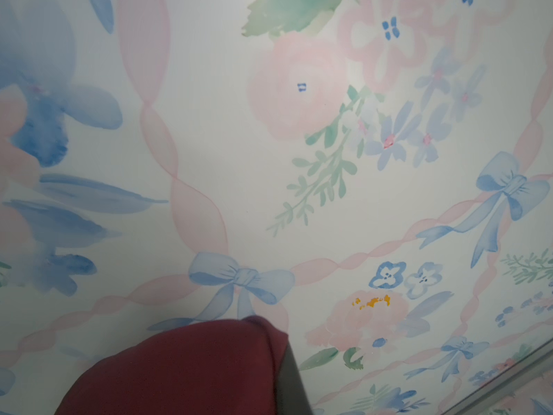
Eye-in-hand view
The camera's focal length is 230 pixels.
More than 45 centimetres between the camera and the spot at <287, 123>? no
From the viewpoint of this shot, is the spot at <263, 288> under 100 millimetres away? no
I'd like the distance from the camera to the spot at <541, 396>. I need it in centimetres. 57.5 centimetres
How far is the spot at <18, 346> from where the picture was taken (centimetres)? 28.0 centimetres
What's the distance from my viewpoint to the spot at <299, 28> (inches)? 7.8 inches
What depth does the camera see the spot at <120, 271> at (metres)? 0.264 metres
